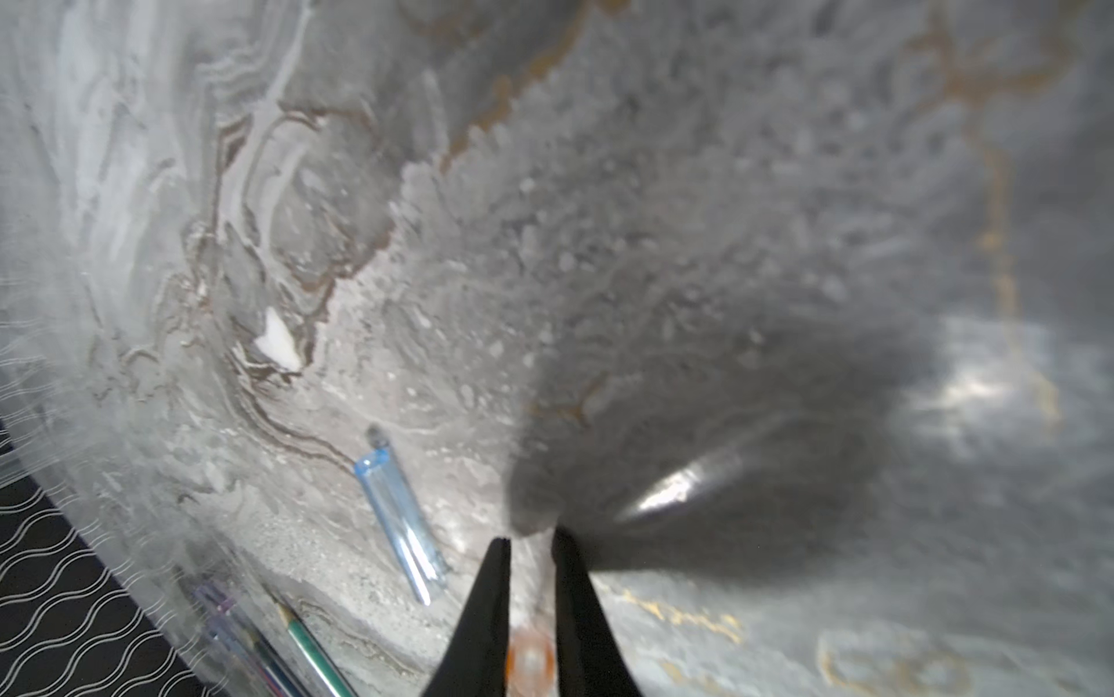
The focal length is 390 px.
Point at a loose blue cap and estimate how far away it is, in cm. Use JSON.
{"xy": [401, 512], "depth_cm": 11.7}
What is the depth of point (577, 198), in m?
0.060
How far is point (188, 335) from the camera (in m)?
0.138
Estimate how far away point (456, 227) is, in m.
0.072
